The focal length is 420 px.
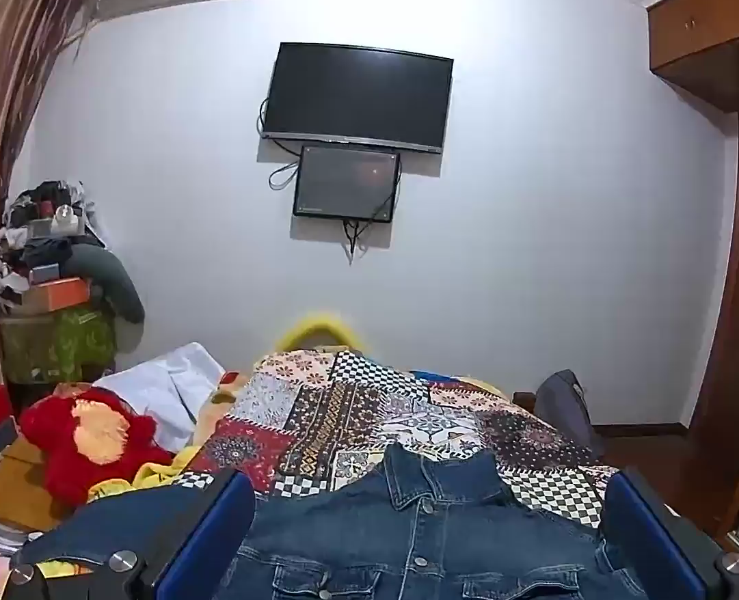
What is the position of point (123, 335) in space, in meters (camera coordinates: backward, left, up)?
(-1.796, 1.211, -0.135)

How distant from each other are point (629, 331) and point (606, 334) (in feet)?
0.509

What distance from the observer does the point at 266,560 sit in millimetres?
442

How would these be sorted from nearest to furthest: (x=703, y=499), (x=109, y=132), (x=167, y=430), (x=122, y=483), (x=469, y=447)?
(x=122, y=483) < (x=469, y=447) < (x=167, y=430) < (x=703, y=499) < (x=109, y=132)

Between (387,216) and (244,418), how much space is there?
1.104 meters

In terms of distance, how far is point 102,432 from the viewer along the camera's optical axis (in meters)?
0.628

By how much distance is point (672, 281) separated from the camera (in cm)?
185.7

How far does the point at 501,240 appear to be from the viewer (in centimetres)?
179.3

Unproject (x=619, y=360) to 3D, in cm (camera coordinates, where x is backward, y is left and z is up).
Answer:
(-191.9, -130.9, -29.5)

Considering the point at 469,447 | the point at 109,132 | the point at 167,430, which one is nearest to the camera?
the point at 469,447

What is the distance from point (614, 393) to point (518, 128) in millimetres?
1472

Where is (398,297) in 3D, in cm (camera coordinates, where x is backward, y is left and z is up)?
(-182.6, -12.7, 1.1)

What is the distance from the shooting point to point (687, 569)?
52 millimetres

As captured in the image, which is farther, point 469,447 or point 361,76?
point 361,76

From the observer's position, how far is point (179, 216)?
1726mm

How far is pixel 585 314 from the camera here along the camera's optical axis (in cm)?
186.7

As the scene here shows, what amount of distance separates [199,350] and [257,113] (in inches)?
42.21

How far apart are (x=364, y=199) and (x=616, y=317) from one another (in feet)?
4.503

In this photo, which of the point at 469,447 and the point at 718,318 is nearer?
the point at 469,447

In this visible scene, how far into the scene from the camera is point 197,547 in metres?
0.077

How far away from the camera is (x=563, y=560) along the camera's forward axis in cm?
41.7

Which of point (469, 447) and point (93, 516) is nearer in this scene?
point (93, 516)

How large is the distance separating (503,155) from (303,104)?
0.885m
